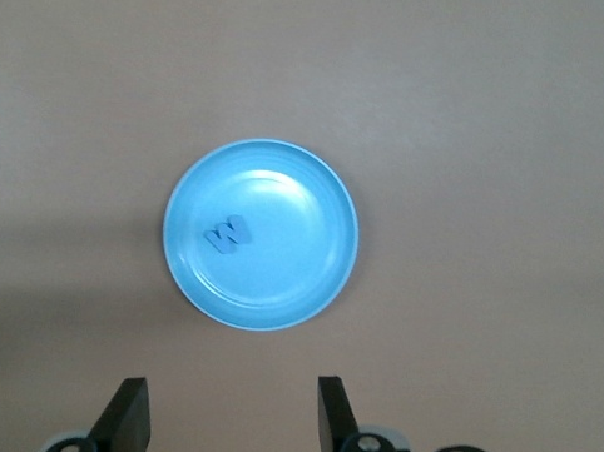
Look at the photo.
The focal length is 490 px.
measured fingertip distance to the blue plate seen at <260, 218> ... 0.35 metres
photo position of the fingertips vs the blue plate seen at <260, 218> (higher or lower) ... lower
